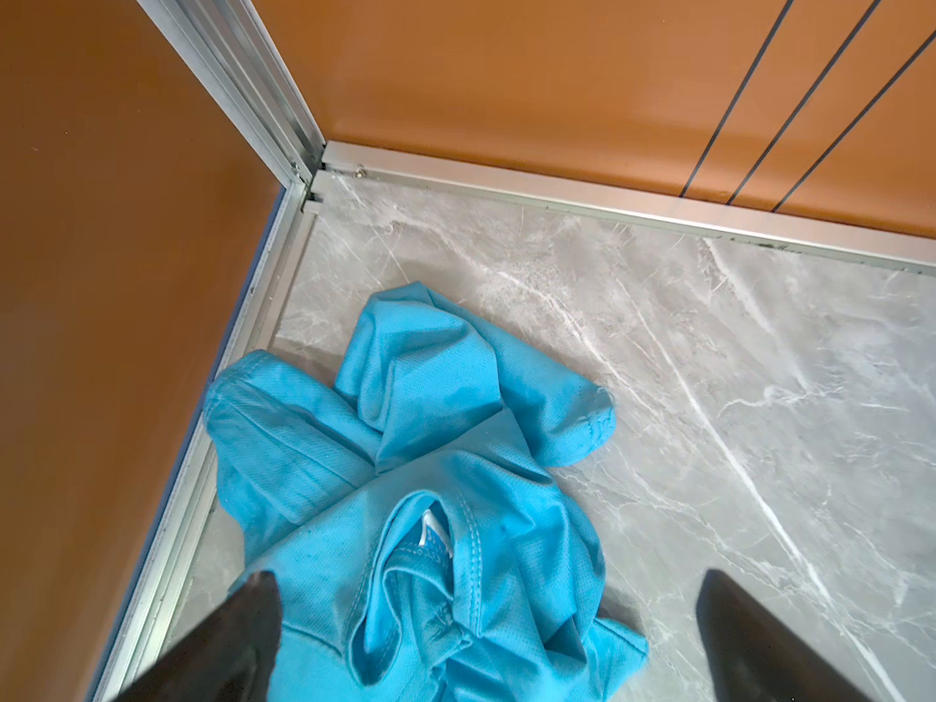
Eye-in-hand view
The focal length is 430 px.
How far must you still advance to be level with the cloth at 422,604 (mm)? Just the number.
76
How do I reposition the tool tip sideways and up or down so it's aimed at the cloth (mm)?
32 to the left / 113 down
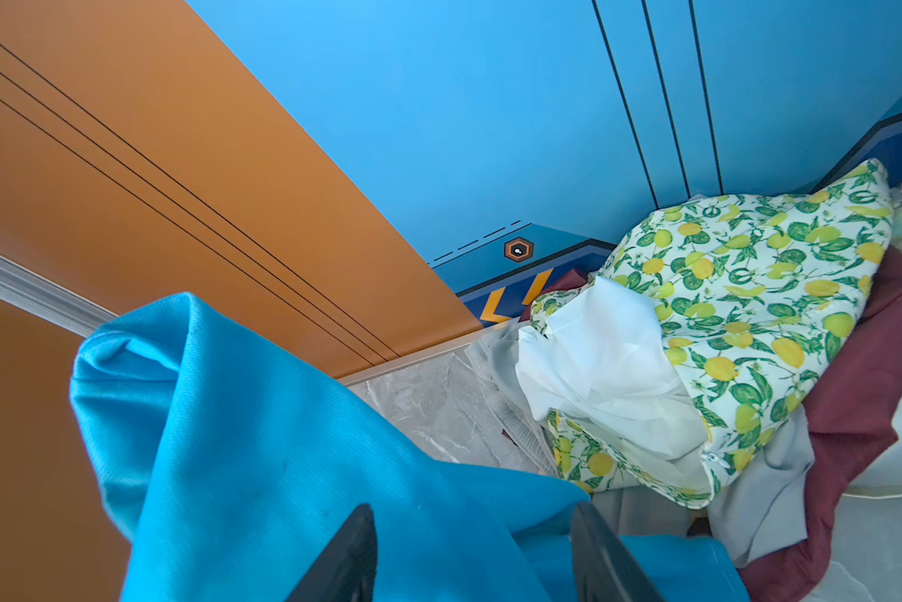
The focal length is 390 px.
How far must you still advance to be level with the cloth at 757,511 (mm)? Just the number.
145
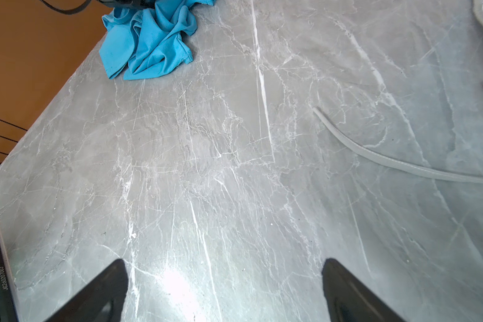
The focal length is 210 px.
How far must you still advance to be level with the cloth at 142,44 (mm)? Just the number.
326
